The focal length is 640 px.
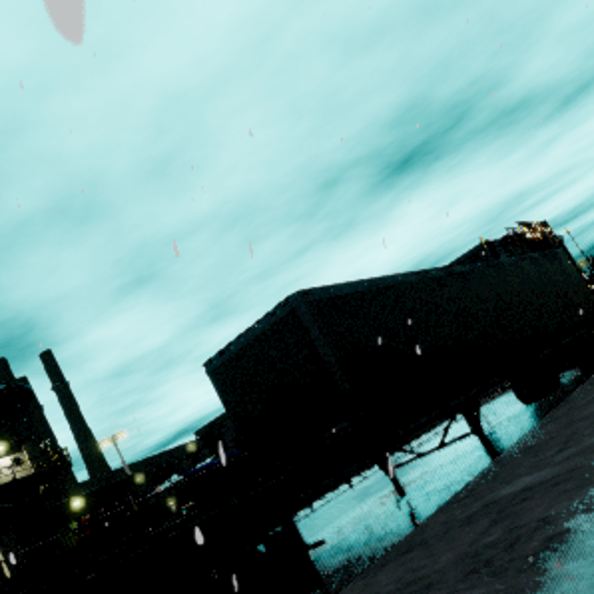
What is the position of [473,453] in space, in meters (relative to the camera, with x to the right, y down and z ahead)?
(4.01, 3.81, 15.36)

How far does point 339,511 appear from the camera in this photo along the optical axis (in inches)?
635

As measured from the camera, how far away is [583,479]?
5239mm

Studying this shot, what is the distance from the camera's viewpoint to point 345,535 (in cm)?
1220

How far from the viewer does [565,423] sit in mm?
8934

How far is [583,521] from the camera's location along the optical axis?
4.12 meters

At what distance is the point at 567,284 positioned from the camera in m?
21.1

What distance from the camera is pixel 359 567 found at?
28.0 feet

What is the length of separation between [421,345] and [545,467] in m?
5.92

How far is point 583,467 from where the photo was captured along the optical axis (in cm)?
567

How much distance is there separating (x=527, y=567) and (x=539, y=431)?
239 inches

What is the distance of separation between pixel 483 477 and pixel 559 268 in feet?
49.7

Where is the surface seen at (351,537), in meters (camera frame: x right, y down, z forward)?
(0.95, 4.51, 11.58)

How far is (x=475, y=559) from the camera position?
4.39 metres

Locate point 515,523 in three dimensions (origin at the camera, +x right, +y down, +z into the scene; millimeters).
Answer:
(1585, 1727, 4855)
